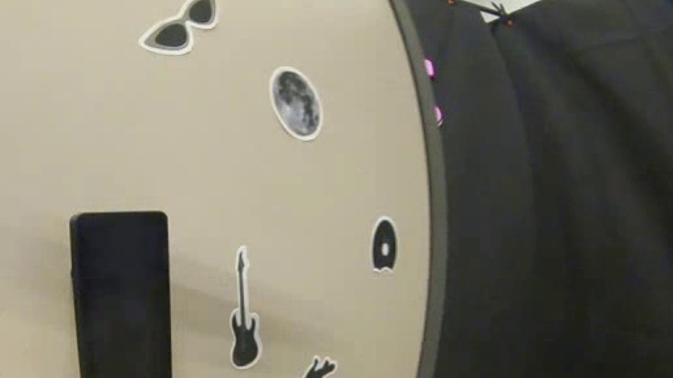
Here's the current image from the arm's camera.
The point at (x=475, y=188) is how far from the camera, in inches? approximately 38.4 in
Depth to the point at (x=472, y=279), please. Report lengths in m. approximately 0.934 m
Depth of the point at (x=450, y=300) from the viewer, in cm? approximately 91.4 cm
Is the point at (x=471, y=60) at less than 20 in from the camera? no
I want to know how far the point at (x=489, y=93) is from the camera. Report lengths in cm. approximately 105.7 cm
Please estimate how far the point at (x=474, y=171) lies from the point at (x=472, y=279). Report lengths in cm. approximately 27.4 cm
